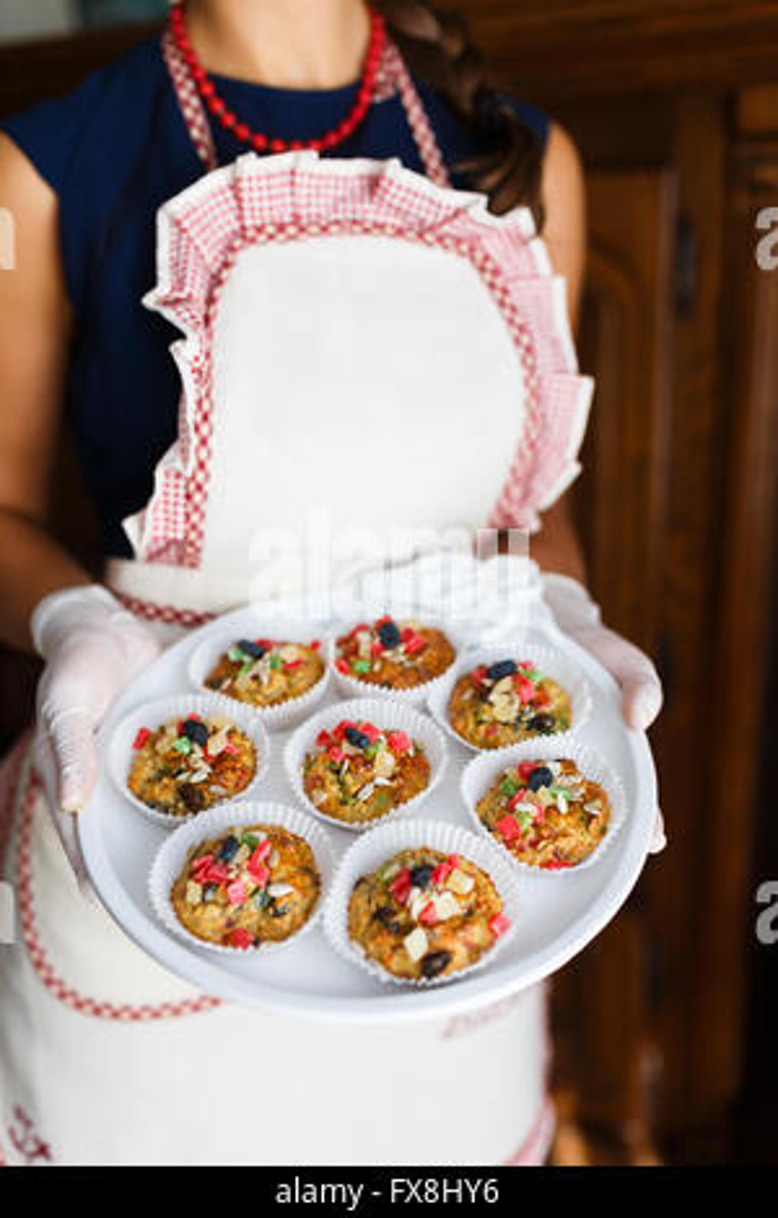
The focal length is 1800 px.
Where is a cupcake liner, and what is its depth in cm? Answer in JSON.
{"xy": [390, 848], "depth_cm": 98.3}
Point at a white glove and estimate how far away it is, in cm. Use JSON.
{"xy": [81, 693], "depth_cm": 99.9}
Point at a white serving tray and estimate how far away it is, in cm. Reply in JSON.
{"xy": [312, 957], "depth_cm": 92.5}
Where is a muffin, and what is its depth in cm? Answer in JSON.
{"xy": [426, 916], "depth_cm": 93.5}
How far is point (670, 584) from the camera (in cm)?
140.1
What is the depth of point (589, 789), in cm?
99.2
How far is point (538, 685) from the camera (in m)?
1.042
